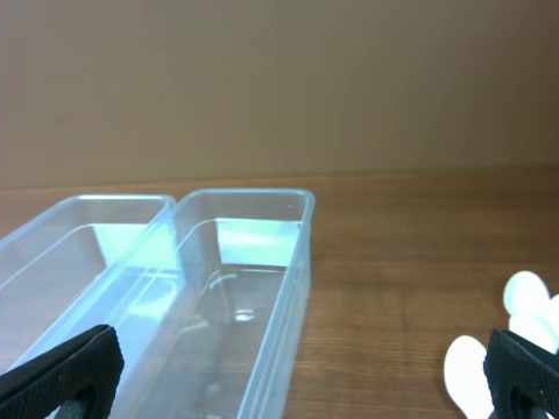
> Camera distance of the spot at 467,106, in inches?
roughly 21.6in
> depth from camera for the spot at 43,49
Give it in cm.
roughly 59.3cm
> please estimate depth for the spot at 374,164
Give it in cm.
roughly 61.6cm
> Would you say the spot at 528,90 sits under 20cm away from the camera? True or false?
false
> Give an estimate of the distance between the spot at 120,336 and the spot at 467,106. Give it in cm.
roughly 54.4cm
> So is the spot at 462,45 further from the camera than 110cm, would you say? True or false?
false
